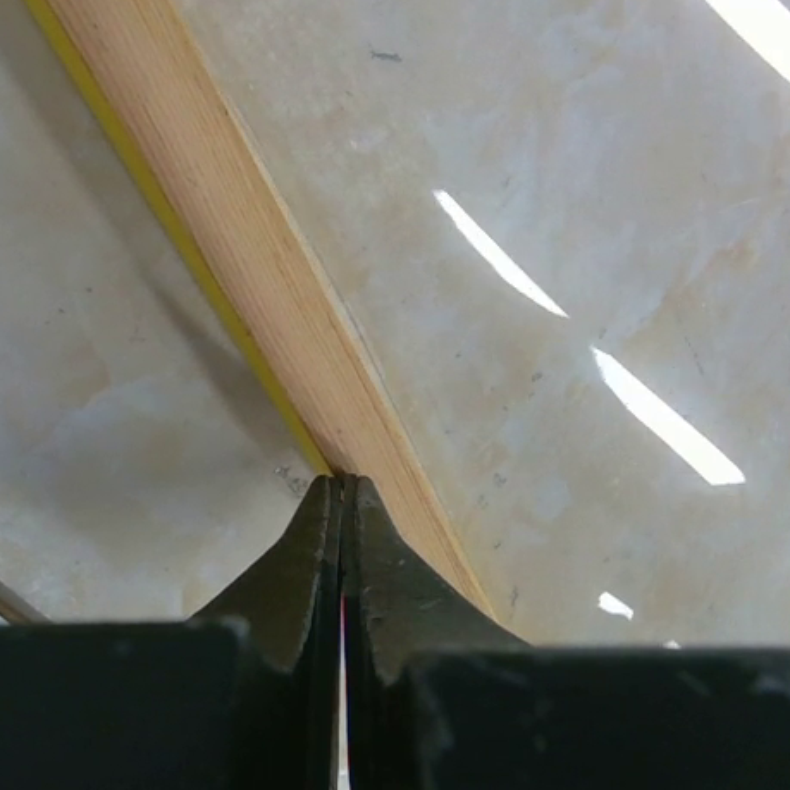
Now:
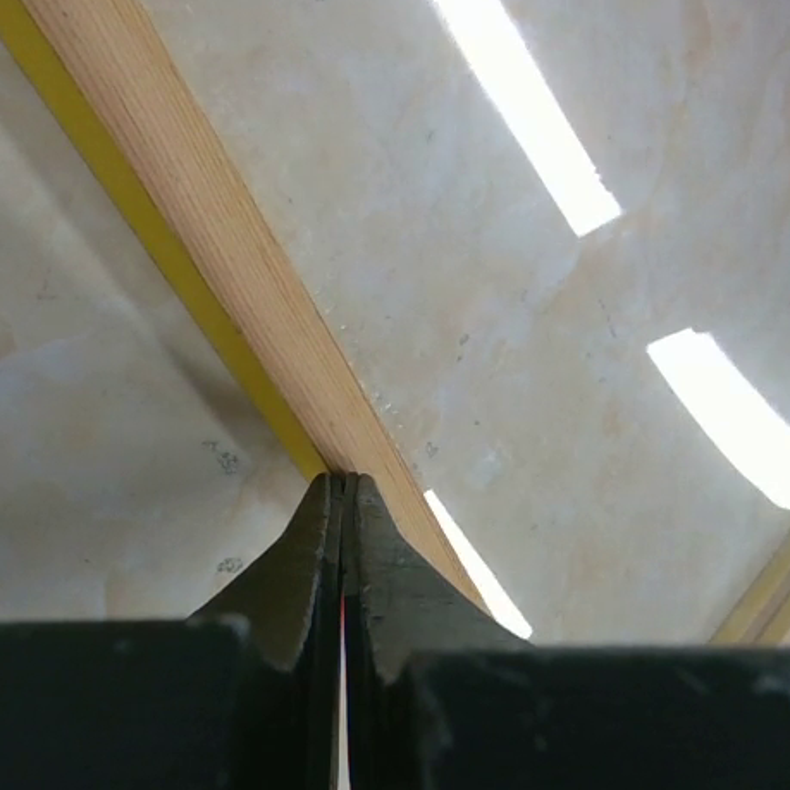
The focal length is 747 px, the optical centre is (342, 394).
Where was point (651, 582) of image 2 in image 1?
[738, 620]
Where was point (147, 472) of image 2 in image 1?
[222, 493]
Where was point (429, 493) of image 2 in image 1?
[495, 520]
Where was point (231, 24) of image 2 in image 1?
[311, 90]
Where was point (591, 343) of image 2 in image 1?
[675, 380]
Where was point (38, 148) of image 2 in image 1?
[133, 211]
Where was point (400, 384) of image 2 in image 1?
[468, 418]
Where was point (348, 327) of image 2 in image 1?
[418, 365]
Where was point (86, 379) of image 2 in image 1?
[171, 410]
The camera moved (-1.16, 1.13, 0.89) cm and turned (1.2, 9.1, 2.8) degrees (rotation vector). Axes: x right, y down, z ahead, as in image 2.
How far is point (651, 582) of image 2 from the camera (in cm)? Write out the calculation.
Same point in image 1: (738, 620)
Lens distortion: small
With the camera's turn undone = (738, 620) rotated by (-1.2, -9.1, -2.8) degrees = (609, 606)
Disparity in x = 609 - 651 = -42 px
Pixels from centre = 609 - 342 = 267 px
Depth = (focal length * move right - pixels from centre * move ahead) / disparity = (747 * (-1.16) - 267 * 0.89) / (-42) = (-866.52 - 237.63) / (-42) = -1104.15 / (-42) = 26.3 cm
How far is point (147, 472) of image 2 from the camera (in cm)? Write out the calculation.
Same point in image 1: (222, 493)
Lens distortion: small
With the camera's turn undone = (222, 493) rotated by (-1.2, -9.1, -2.8) degrees = (101, 522)
Disparity in y = 522 - 472 = 50 px
Pixels from centre = 522 - 394 = 128 px
Depth = (focal length * move down - pixels from centre * move ahead) / disparity = (747 * 1.13 - 128 * 0.89) / 50 = (844.11 - 113.92) / 50 = 730.19 / 50 = 14.6 cm
